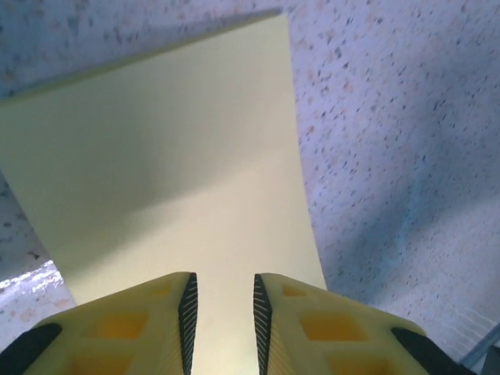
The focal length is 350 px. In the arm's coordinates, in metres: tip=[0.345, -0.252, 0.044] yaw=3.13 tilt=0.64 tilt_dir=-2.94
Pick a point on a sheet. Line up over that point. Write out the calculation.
Sheet: at (160, 154)
Where the gripper would land: (169, 235)
Error right in the picture ≈ -0.001 m
Error up in the picture ≈ 0.029 m
Picture right, in the arm's axes = (cos(yaw), sin(yaw)) = (cos(3.13), sin(3.13)) = (-1.000, 0.012)
Picture up, in the arm's axes = (-sin(yaw), cos(yaw)) = (-0.012, -1.000)
Move = error right × picture right + error up × picture up = -0.001 × (-1.000, 0.012) + 0.029 × (-0.012, -1.000) = (0.001, -0.029) m
New position = tip + move = (0.345, -0.252) + (0.001, -0.029) = (0.346, -0.281) m
Distance to move = √(0.001² + (-0.029)²) = 0.029 m
Lined up before the move (within 0.02 m)? 0.029 ≥ 0.02, so no
